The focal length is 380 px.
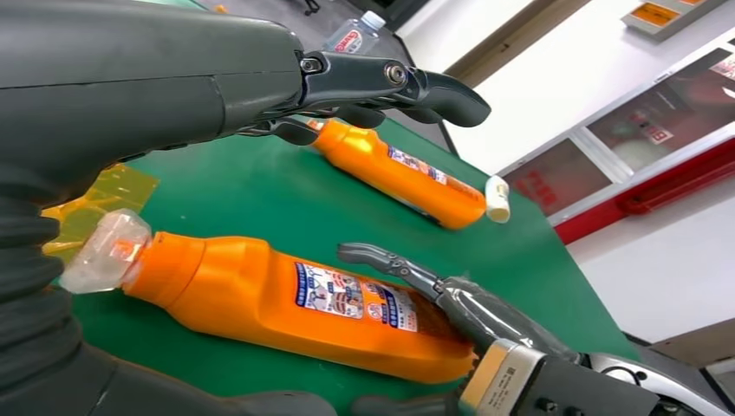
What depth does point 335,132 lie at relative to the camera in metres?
0.469

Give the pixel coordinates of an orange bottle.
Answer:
[285,299]
